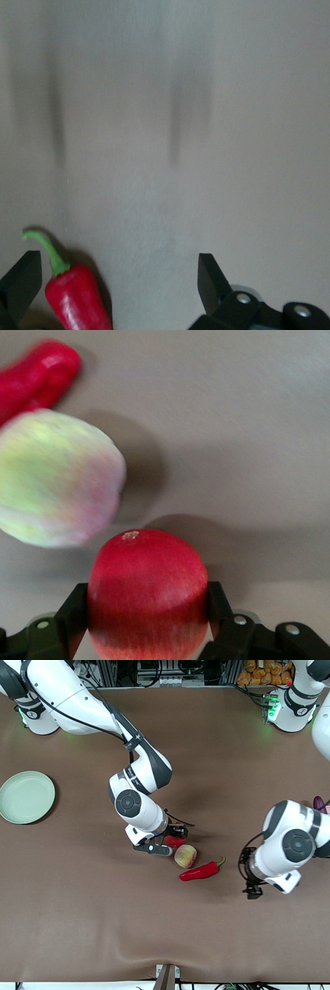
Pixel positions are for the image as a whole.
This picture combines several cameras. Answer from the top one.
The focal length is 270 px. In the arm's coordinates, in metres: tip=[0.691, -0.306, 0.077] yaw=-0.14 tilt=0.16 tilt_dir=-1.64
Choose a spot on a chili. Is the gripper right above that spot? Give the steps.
Chili: at (76, 303)
Going straight down, the gripper lands at: (124, 217)
Offset right in the picture ≈ -0.041 m
Offset up in the picture ≈ -0.066 m
Picture right, in the arm's axes = (cos(yaw), sin(yaw)) = (cos(-0.14), sin(-0.14)) = (0.990, -0.140)
Picture up, in the arm's axes = (-sin(yaw), cos(yaw)) = (0.140, 0.990)
Move = offset right × picture right + offset up × picture up = -0.041 × (0.990, -0.140) + (-0.066) × (0.140, 0.990) = (-0.050, -0.060) m
Target = tip + move = (0.691, -0.306) + (-0.050, -0.060) = (0.641, -0.366) m
Length of the move = √((-0.050)² + (-0.060)²) = 0.078 m
Lined up (within 0.02 m)? 0.078 ≥ 0.02, so no
